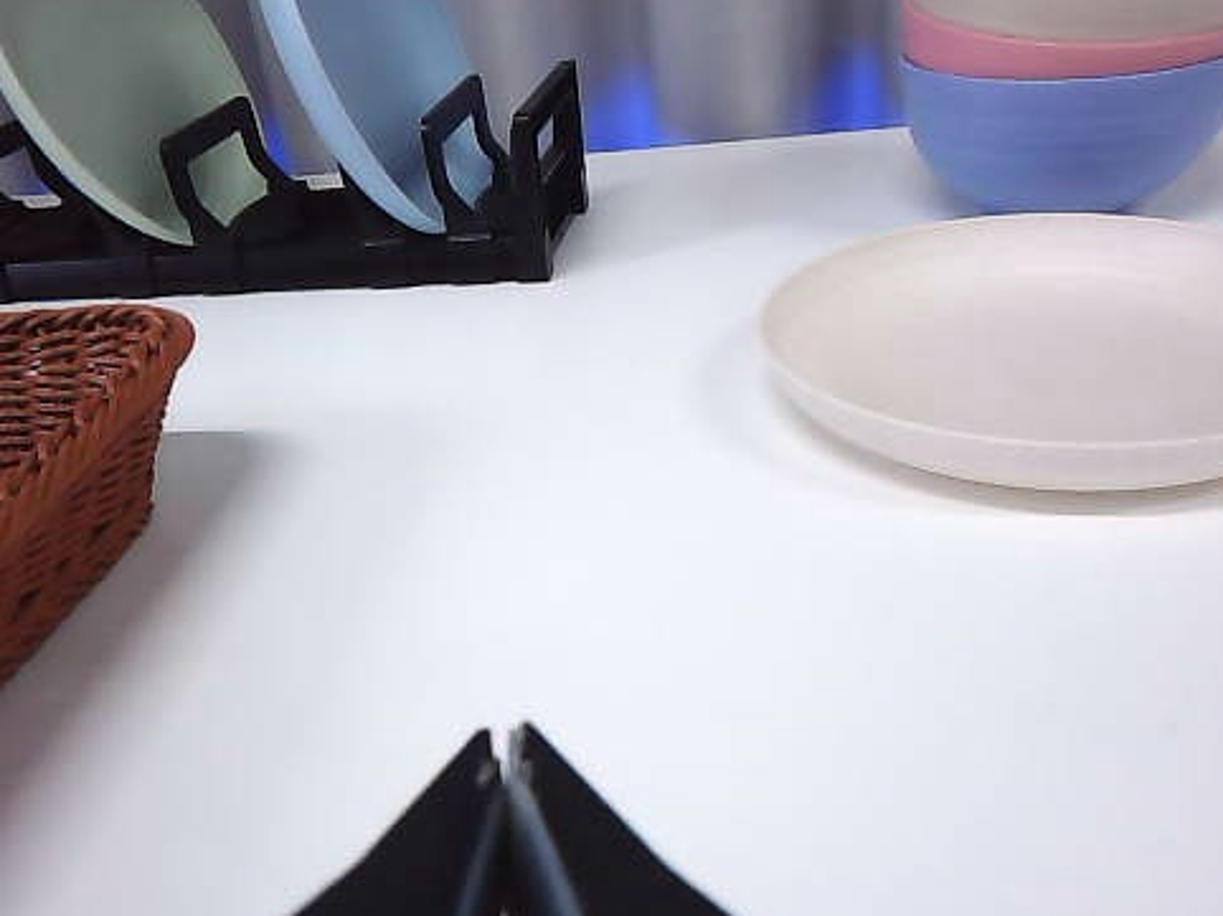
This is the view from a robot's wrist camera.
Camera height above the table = 20.3 cm.
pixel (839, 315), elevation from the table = 1.5 cm.
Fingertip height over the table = 11.0 cm.
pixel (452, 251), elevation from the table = 1.6 cm.
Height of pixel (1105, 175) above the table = 3.3 cm.
